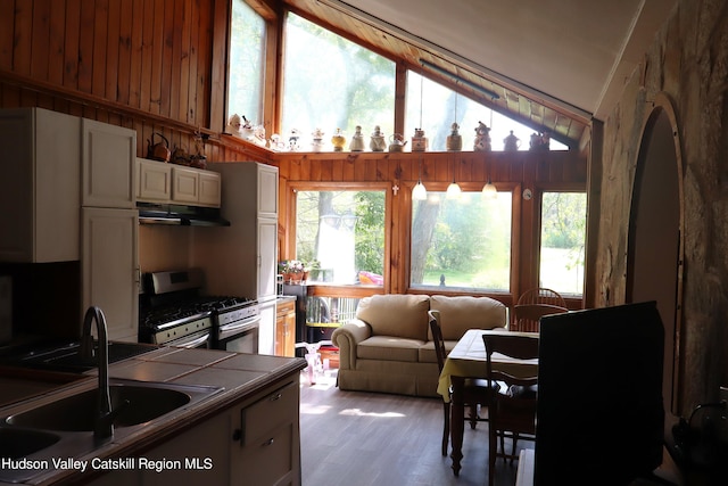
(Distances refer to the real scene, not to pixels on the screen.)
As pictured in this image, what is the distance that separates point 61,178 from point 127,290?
33.0 inches

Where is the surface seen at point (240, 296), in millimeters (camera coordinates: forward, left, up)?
(5230, 1167, -505)

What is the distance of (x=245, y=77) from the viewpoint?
6062 millimetres

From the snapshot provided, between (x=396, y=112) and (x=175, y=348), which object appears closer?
(x=175, y=348)

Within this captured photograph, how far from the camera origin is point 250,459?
2.21m

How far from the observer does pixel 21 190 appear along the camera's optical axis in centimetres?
296

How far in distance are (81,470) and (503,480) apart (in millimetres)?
2792

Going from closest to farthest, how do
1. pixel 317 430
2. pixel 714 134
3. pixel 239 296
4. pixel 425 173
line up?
pixel 714 134 → pixel 317 430 → pixel 239 296 → pixel 425 173

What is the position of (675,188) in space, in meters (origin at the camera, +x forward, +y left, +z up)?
(2.45, -1.38, 0.24)

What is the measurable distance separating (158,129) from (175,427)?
346 cm

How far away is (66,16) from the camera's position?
145 inches

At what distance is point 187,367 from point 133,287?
4.64 ft

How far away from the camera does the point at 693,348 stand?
1636 mm

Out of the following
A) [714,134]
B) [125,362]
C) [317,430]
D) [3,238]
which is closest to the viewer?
[714,134]

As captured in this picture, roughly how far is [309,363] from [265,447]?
11.2 feet

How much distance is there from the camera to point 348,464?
3695 mm

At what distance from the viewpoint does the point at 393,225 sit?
6.36 m

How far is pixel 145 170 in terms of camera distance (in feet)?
13.5

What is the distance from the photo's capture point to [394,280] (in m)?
6.35

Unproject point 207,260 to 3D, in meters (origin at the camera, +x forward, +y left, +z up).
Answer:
(5.35, 1.51, -0.16)

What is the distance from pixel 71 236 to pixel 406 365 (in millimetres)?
3212

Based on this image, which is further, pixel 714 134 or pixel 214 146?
pixel 214 146

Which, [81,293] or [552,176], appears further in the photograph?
[552,176]
